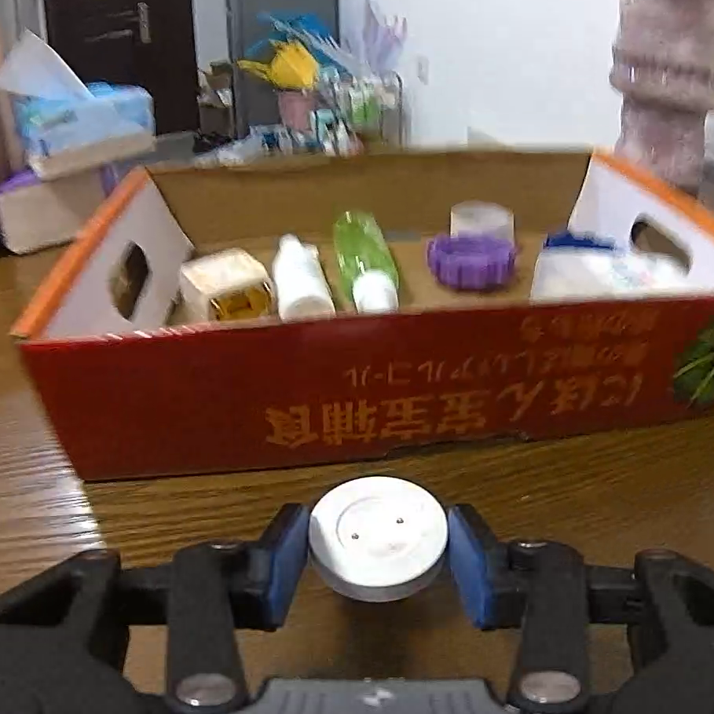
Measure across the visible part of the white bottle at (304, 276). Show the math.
Actual span ≈ 2.8 cm
Endpoints: (273, 281), (324, 273)
Apparent span = sqrt((324 - 273)^2 + (281 - 273)^2) = 52 px
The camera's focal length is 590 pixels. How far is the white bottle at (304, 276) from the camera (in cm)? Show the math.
Distance = focal length * actual span / apparent span = 590 * 2.8 / 52 = 31.8 cm
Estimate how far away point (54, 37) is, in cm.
341.7
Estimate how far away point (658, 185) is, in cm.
32.5
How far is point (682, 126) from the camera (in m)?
0.531
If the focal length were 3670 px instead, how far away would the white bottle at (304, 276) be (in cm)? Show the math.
Distance = focal length * actual span / apparent span = 3670 * 2.8 / 52 = 197.6 cm
